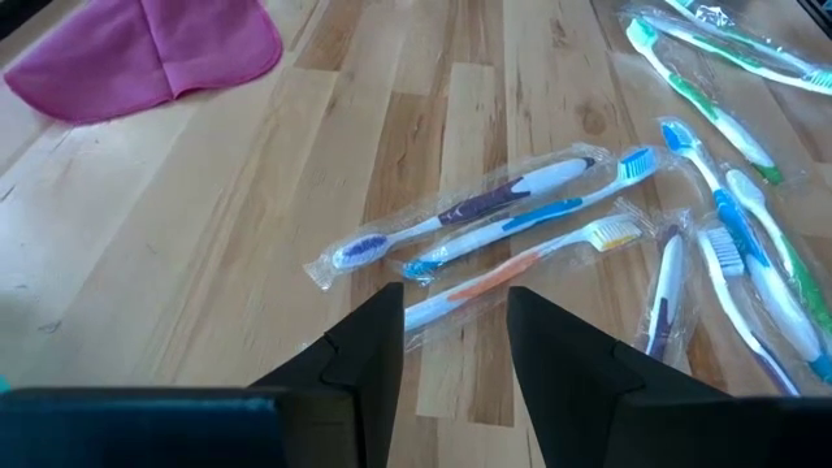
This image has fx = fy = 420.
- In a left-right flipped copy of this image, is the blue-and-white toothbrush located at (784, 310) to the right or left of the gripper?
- left
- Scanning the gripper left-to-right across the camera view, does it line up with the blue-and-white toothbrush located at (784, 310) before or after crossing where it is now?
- after
